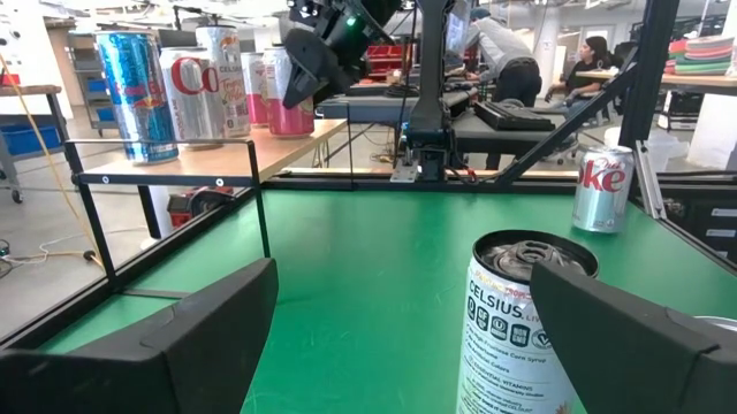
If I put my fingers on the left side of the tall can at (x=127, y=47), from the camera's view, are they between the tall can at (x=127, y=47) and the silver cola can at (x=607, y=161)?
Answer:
no
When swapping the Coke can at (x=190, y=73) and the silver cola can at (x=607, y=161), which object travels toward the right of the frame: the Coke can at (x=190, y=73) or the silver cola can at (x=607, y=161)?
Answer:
the Coke can
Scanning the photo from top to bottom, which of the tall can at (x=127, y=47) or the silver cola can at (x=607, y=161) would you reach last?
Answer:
the silver cola can
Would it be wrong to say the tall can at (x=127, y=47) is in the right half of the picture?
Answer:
yes
